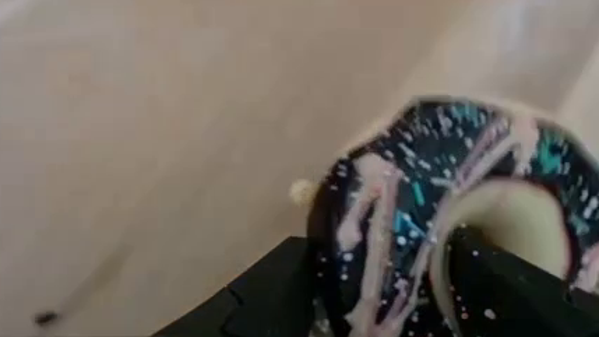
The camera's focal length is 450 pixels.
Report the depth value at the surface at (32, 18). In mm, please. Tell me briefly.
About 115mm.

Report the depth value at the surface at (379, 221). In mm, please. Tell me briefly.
About 87mm.

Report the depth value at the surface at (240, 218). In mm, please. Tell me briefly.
About 107mm.

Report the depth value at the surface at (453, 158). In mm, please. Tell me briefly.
About 91mm.

